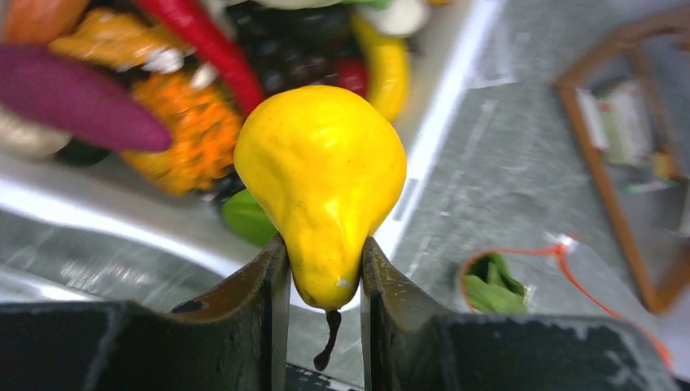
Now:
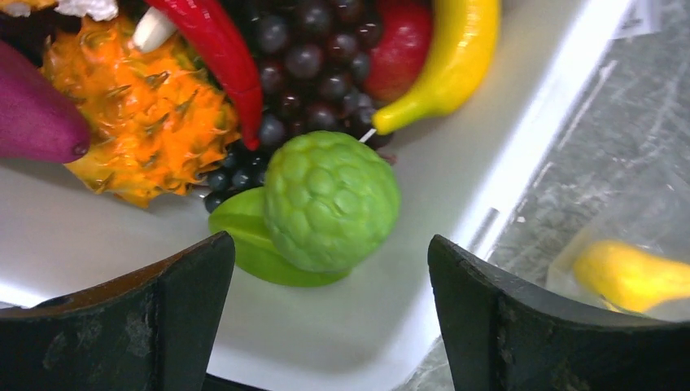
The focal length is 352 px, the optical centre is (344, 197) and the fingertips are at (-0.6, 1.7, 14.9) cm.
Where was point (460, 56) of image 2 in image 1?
[385, 93]
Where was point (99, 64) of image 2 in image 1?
[168, 98]
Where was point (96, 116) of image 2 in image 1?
[165, 129]
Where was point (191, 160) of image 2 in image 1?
[217, 161]
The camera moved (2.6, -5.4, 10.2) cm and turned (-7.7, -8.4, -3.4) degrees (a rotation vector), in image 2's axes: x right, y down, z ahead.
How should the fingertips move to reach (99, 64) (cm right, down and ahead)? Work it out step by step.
Match in image 1: (168, 98)
Lens distortion: small
Without the rotation = (168, 98) rotated by (7.7, 8.4, 3.4) degrees = (229, 43)
Shift in x = 229 - 99 = 130 px
Pixels from centre = 229 - 344 = -115 px
Depth = (focal length * move right - pixels from centre * move ahead) / shift = (352 * 2.6 - (-115) * 10.2) / 130 = (915.2 - (-1173)) / 130 = 2088.2 / 130 = 16.1 cm
Right of the camera ~ -11.4 cm
Down from the camera ~ -6.1 cm
From the fingertips = (right, down, depth) - fingertips = (-11.4, -6.1, 16.1) - (-0.6, 1.7, 14.9) = (-10.8, -7.8, 1.2) cm
Between the fingers? no
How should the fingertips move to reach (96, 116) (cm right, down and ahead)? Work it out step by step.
Match in image 1: (165, 129)
Lens distortion: small
Without the rotation = (165, 129) rotated by (7.7, 8.4, 3.4) degrees = (226, 75)
Shift in x = 226 - 96 = 130 px
Pixels from centre = 226 - 344 = -118 px
Depth = (focal length * move right - pixels from centre * move ahead) / shift = (352 * 2.6 - (-118) * 10.2) / 130 = (915.2 - (-1203.6)) / 130 = 2118.8 / 130 = 16.3 cm
Right of the camera = (x - centre x) * depth / focal length = (96 - 344) * 16.3 / 352 = -11.5 cm
Down from the camera = (y - centre y) * depth / focal length = (116 - 197) * 16.3 / 352 = -3.8 cm
From the fingertips = (right, down, depth) - fingertips = (-11.5, -3.8, 16.3) - (-0.6, 1.7, 14.9) = (-10.9, -5.5, 1.4) cm
Between the fingers? no
